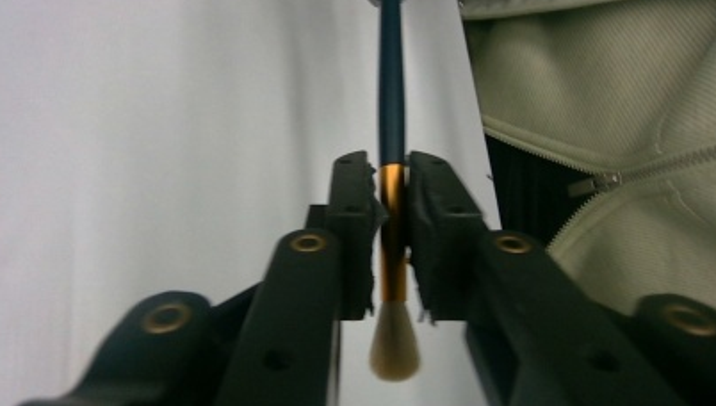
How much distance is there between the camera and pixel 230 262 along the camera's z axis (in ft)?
0.646

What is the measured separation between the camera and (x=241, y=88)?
8.59 inches

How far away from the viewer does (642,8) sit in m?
0.212

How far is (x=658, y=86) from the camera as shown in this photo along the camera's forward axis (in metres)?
0.206

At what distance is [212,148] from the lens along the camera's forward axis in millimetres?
209

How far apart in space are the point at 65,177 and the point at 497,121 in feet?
0.853

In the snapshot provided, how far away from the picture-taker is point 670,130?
18.5 cm

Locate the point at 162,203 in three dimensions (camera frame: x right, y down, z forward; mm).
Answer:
(-101, 0, 201)

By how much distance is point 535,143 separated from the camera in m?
0.246

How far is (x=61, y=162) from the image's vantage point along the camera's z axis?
0.202 metres

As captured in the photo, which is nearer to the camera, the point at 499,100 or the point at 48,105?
the point at 48,105

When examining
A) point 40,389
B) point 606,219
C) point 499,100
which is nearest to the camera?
point 40,389

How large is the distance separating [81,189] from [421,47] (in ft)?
0.669

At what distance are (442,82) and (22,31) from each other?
0.239 m

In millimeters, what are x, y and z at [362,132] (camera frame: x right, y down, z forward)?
(3, -40, 218)

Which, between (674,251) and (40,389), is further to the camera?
(674,251)

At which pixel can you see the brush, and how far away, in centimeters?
[392, 148], 9.7 centimeters

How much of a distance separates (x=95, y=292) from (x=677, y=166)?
0.287m
